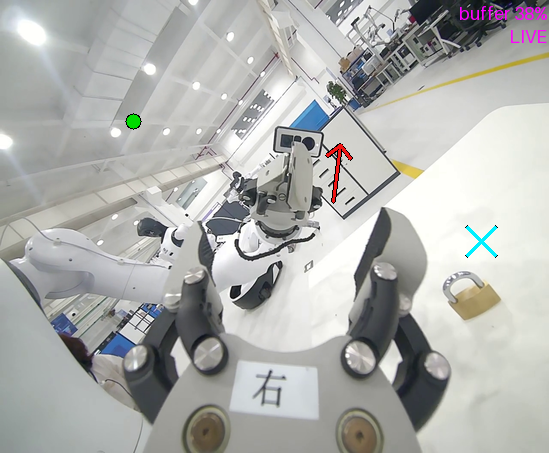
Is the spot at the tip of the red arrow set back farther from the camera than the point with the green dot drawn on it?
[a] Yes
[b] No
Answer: [b]
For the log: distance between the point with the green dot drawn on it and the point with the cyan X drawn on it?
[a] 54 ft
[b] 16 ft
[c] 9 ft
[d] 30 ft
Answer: [b]
